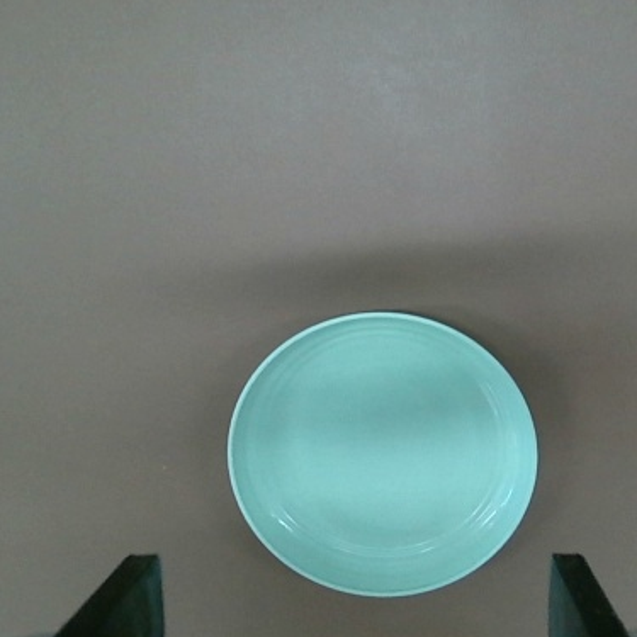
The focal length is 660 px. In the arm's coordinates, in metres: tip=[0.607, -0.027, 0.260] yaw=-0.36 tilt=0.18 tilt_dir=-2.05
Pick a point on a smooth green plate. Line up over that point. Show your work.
Smooth green plate: at (384, 444)
Where the gripper would land: (390, 318)
Gap right in the image: about -0.007 m
Gap up in the image: about -0.092 m
Image right, in the arm's axes = (cos(yaw), sin(yaw)) = (cos(-0.36), sin(-0.36)) = (0.936, -0.352)
Image up, in the arm's axes = (-sin(yaw), cos(yaw)) = (0.352, 0.936)
Move = gap right * image right + gap up * image up = -0.007 * (0.936, -0.352) + (-0.092) * (0.352, 0.936) = (-0.039, -0.084) m
New position = tip + move = (0.607, -0.027) + (-0.039, -0.084) = (0.568, -0.111) m
Length of the move = sqrt((-0.039)^2 + (-0.084)^2) = 0.093 m
Already lined up (within 0.02 m)? 0.093 >= 0.02, so no
